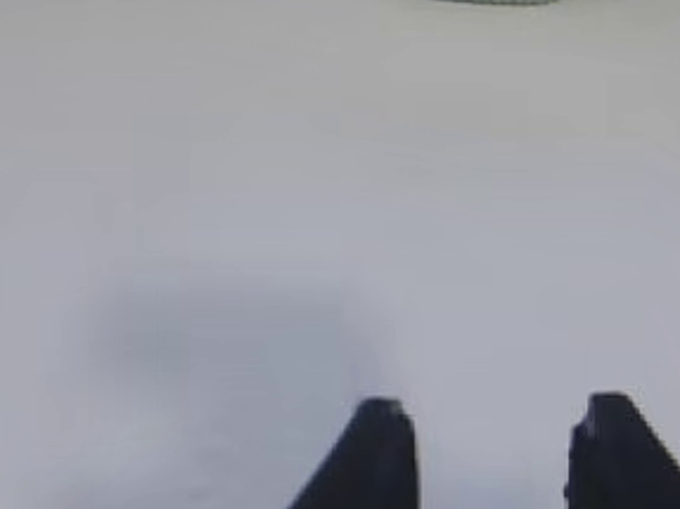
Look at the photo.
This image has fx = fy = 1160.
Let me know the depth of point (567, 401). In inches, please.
It's roughly 18.2 in from the lens.
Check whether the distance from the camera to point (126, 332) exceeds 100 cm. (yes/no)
No
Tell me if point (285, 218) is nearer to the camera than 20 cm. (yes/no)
No
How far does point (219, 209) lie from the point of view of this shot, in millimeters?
511 mm, roughly.
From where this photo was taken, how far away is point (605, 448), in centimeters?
Depth: 10.2 cm.
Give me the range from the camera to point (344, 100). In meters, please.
Roughly 0.529 m from the viewpoint.
